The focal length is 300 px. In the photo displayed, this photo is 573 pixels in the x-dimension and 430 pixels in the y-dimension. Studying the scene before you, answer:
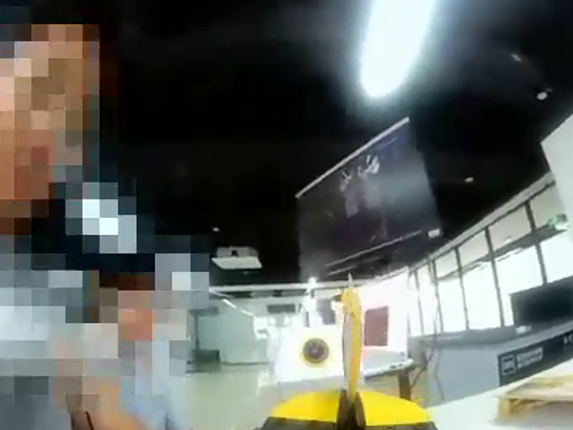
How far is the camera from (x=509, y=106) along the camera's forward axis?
2.066 m

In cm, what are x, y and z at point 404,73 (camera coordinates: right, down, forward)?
(85.0, -113.4, 203.0)

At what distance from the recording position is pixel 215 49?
1944 millimetres

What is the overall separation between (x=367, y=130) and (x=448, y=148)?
89.3 centimetres

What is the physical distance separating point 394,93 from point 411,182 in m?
1.841

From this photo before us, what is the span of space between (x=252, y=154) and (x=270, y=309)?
298.7cm

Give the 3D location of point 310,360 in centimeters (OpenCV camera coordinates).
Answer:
(1.7, 12.1, 23.0)

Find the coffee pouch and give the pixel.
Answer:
(350, 335)

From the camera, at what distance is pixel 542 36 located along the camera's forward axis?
1.365 m

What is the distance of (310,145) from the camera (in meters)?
2.846

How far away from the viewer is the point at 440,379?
227.2cm

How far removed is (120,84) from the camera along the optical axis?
211.9 cm

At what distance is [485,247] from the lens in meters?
4.025

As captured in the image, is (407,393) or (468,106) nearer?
(407,393)

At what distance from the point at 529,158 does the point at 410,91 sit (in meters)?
1.808

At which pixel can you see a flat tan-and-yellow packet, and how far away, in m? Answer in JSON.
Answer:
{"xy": [562, 396], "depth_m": 0.255}

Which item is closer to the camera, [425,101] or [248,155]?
[425,101]

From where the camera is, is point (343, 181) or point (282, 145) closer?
point (343, 181)

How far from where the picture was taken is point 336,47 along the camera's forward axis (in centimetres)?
192.7
